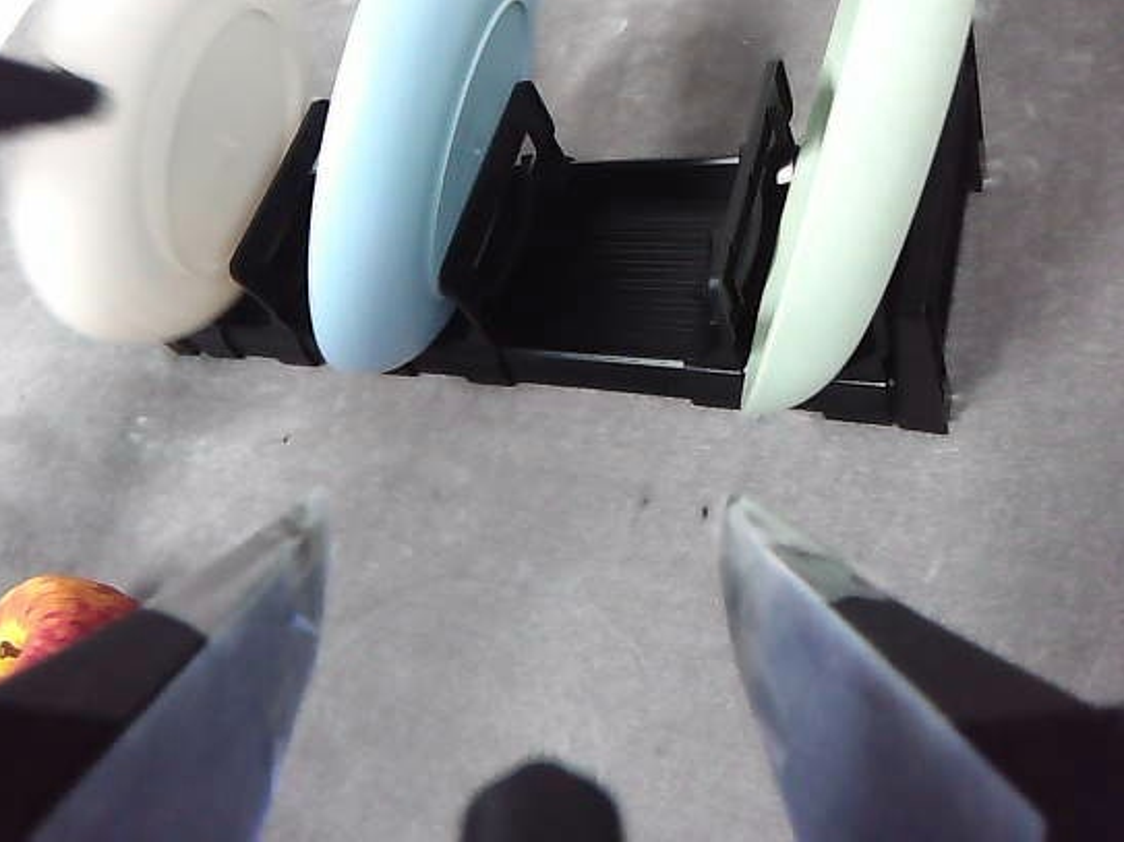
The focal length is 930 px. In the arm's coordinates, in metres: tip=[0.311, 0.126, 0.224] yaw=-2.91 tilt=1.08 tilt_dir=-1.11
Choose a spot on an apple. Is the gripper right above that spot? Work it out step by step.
Apple: pixel (40, 615)
Going straight down, the gripper lands at: (780, 822)
Error right in the image ≈ -0.269 m
Error up in the image ≈ 0.082 m
Image right, in the arm's axes = (cos(yaw), sin(yaw)) = (cos(-2.91), sin(-2.91)) = (-0.973, -0.230)
Image up, in the arm's axes = (-sin(yaw), cos(yaw)) = (0.230, -0.973)
Move = error right * image right + error up * image up = -0.269 * (-0.973, -0.230) + 0.082 * (0.230, -0.973) = (0.281, -0.018) m
Target = tip + move = (0.311, 0.126) + (0.281, -0.018) = (0.592, 0.108) m
Distance to move = sqrt(0.281^2 + (-0.018)^2) = 0.282 m
Lined up (within 0.02 m)? 0.282 >= 0.02, so no
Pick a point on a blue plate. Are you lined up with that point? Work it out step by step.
Blue plate: pixel (439, 44)
Going straight down, the gripper lands at: (780, 822)
Error right in the image ≈ -0.044 m
Error up in the image ≈ 0.187 m
Image right, in the arm's axes = (cos(yaw), sin(yaw)) = (cos(-2.91), sin(-2.91)) = (-0.973, -0.230)
Image up, in the arm's axes = (-sin(yaw), cos(yaw)) = (0.230, -0.973)
Move = error right * image right + error up * image up = -0.044 * (-0.973, -0.230) + 0.187 * (0.230, -0.973) = (0.086, -0.172) m
Target = tip + move = (0.311, 0.126) + (0.086, -0.172) = (0.397, -0.046) m
Distance to move = sqrt(0.086^2 + (-0.172)^2) = 0.192 m
Lined up (within 0.02 m)? 0.192 >= 0.02, so no
